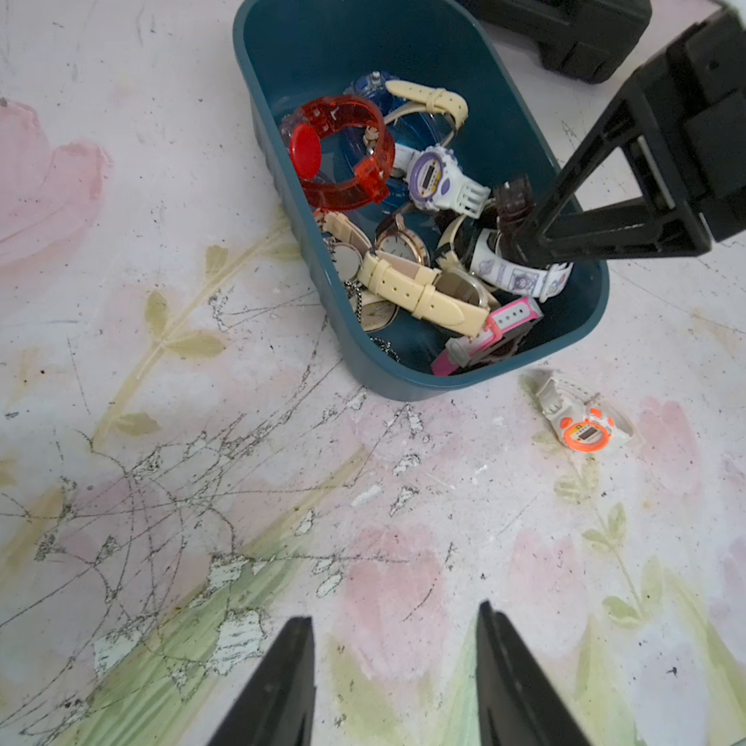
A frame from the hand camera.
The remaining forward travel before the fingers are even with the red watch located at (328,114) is 25.7 cm.
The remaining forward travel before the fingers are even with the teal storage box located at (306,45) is 28.1 cm.
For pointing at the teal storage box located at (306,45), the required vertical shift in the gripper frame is up.
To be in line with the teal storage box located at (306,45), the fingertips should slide 5.6 cm to the left.
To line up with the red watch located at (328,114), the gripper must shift left.
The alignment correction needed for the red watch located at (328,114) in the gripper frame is 4.2 cm to the left and 10.5 cm up.
